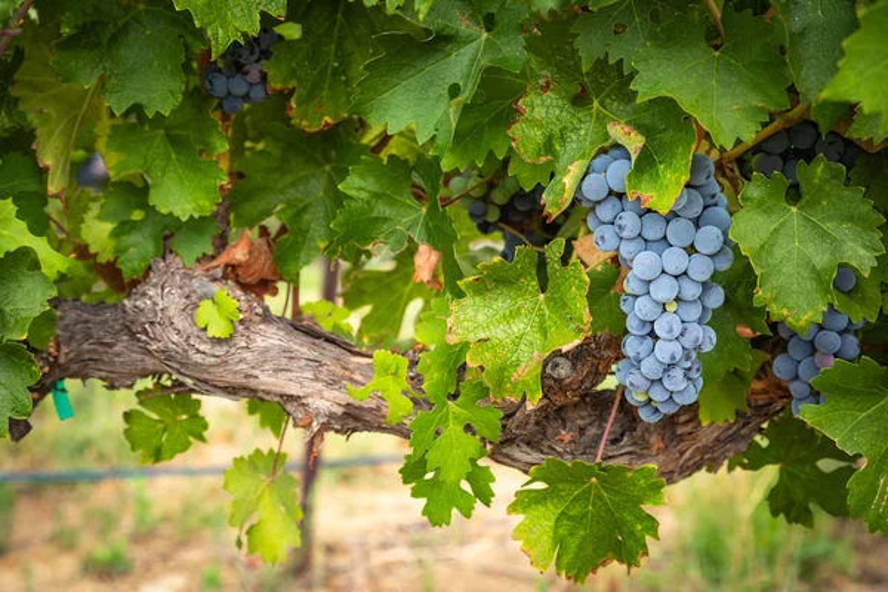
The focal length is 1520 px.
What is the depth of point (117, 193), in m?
0.919
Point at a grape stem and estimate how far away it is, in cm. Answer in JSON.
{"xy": [768, 130], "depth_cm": 78.2}
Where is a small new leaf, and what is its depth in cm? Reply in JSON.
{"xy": [586, 515], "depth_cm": 80.9}
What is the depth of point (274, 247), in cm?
94.1
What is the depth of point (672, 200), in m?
0.733
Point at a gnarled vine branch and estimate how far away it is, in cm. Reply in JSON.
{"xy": [335, 366], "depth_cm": 88.7}
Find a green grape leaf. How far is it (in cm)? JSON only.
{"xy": [595, 122], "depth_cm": 75.7}
